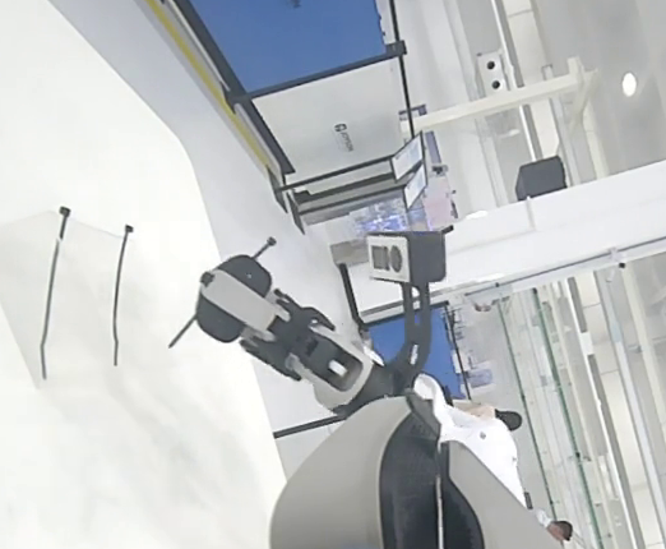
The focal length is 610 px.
Query: Quick one: depth of the point at (573, 501)?
Result: 4.78 meters
Query: Is the point at (384, 377) or is the point at (318, 534) the farther one from the camera?
Result: The point at (384, 377)
Query: What's the camera depth reading for the point at (225, 23)?
Result: 3.16 meters
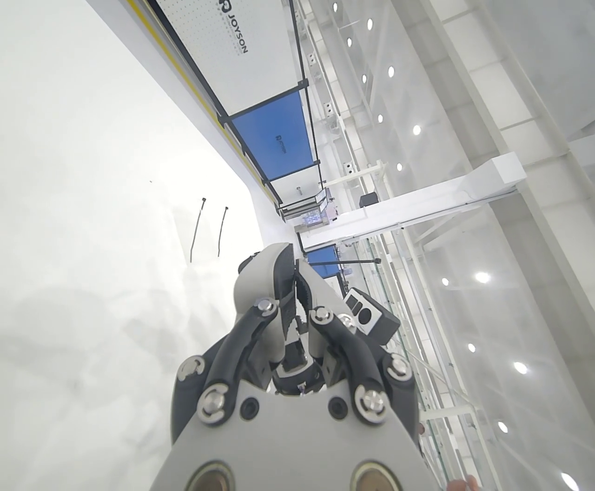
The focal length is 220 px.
Query: Quick one: depth of the point at (479, 81)?
Result: 2.52 meters
Query: Is the point at (462, 368) or is the point at (254, 375) the farther one from the camera?
Result: The point at (462, 368)
Query: What's the camera depth reading for the point at (177, 120)?
Result: 0.38 meters
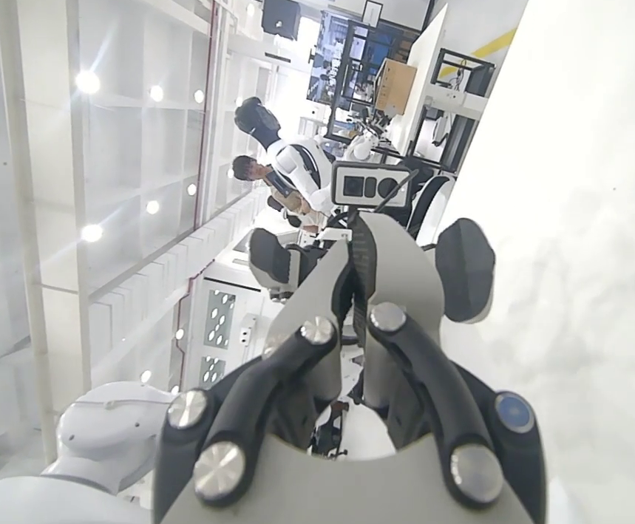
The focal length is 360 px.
Query: Quick one: depth of the point at (268, 372)?
Result: 0.08 meters
Query: Is the point at (142, 105) or is the point at (464, 0) the farther one from the camera?
Result: The point at (142, 105)
Query: What's the camera depth reading for the point at (18, 424)?
Result: 4.51 meters
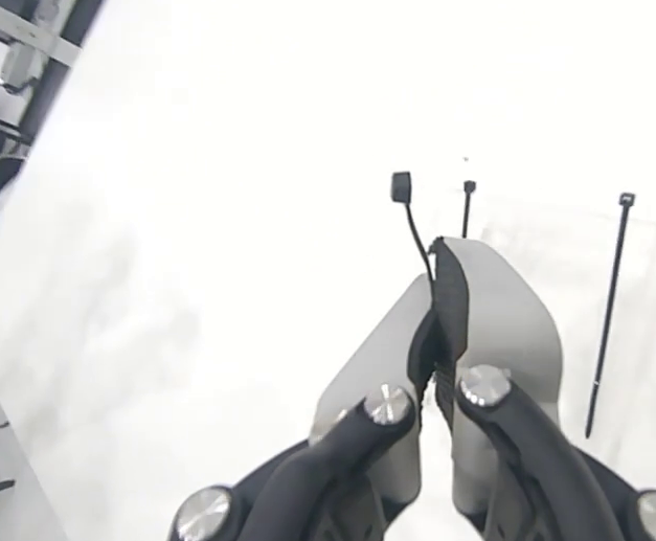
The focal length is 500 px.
Query: Quick one: depth of the point at (543, 352)?
Result: 0.09 meters
Query: Is the point at (438, 461) or is the point at (393, 368) the farther one from the camera?
Result: The point at (438, 461)
Query: What's the camera depth reading for the point at (294, 7)?
Result: 0.37 meters
